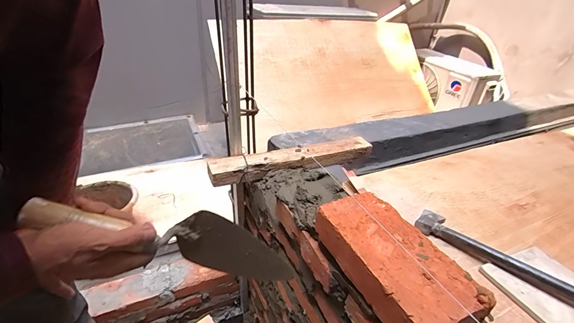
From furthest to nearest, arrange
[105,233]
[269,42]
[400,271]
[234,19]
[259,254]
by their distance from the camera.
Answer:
[269,42] → [234,19] → [259,254] → [400,271] → [105,233]

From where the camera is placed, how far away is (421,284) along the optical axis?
310 mm

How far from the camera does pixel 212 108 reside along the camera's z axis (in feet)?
6.113

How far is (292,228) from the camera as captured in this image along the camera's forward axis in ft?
1.646

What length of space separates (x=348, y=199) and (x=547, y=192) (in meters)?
0.628

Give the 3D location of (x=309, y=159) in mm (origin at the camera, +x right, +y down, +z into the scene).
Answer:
(54, -5, 700)

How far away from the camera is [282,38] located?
1.379 meters

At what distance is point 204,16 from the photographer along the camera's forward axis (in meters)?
1.565

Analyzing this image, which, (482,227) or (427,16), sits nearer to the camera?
(482,227)

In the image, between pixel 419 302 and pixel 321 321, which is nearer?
pixel 419 302

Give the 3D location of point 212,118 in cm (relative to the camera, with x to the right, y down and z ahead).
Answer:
(-47.5, -27.8, 189.8)

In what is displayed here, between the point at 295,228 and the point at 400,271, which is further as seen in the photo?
the point at 295,228

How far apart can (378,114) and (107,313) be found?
4.559 ft

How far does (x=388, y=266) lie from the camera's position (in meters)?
0.327

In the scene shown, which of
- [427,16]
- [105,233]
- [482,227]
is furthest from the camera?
[427,16]

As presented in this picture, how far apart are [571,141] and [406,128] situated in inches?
24.77

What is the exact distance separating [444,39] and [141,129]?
7.472 ft

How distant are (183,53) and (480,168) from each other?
5.285 ft

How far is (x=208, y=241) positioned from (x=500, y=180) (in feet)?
2.431

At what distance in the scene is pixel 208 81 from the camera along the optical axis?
70.27 inches

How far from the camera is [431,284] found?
0.310 metres

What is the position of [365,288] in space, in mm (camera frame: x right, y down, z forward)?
(90, 147, 342)

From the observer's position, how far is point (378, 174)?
69.3 cm
